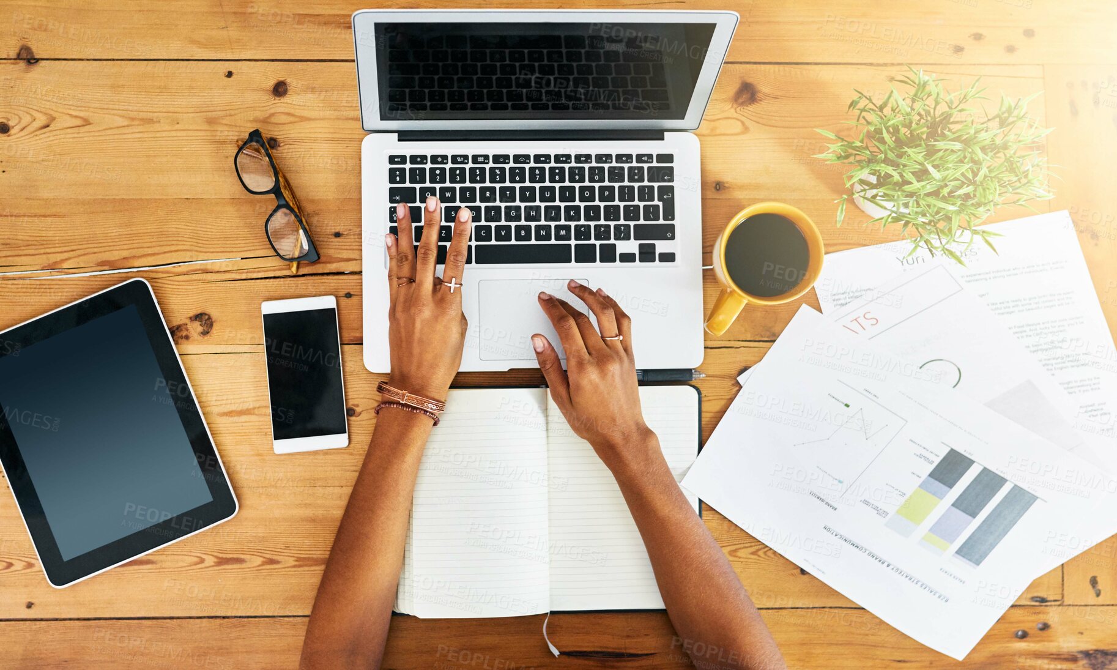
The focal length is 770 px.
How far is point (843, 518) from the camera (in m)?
0.728
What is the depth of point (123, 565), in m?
0.717
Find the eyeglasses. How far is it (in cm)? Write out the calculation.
Location: (286, 201)
Edges: (248, 134), (303, 261)
Span in the image = √((303 - 248)² + (261 - 134)²) = 138 px
Actual span ≈ 13.0 cm
Distance from the camera = focal length × actual span / span in the image = 770 × 13.0 / 138 = 72.5 cm
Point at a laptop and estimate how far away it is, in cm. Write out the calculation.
Location: (541, 164)
Edges: (353, 33), (698, 265)
Span in the image = √((698 - 353)² + (265 - 33)²) = 416 px
Actual span ≈ 38.1 cm
Distance from the camera = focal length × actual span / span in the image = 770 × 38.1 / 416 = 70.5 cm
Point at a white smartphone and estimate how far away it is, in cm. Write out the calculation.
Location: (304, 374)
Edges: (298, 298), (311, 450)
Span in the image = √((311 - 298)² + (450 - 298)²) = 153 px
Actual span ≈ 14.3 cm
Distance from the camera = focal length × actual span / span in the image = 770 × 14.3 / 153 = 72.0 cm
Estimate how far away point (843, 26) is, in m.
0.758
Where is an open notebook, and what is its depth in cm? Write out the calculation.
Location: (530, 509)
Edges: (404, 563), (697, 440)
Span in the image = √((697 - 404)² + (563 - 440)²) = 318 px
Actual span ≈ 29.4 cm
Distance from the camera = focal length × actual span / span in the image = 770 × 29.4 / 318 = 71.2 cm
